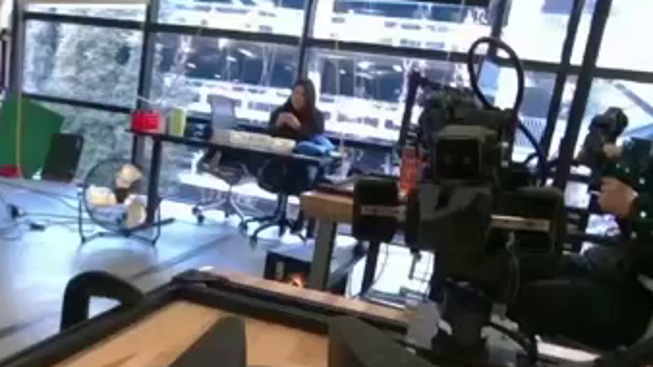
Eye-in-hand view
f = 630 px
* **the surface at column 373, row 161 depth from viewpoint (m):** 4.72
* **camera range gap the surface at column 385, row 74 over the surface at column 225, row 313 (m):** 3.91
* **distance between the surface at column 78, row 151 and the surface at column 543, row 10 (m):** 3.59
* **the surface at column 543, row 10 distance from lens (m):** 4.48
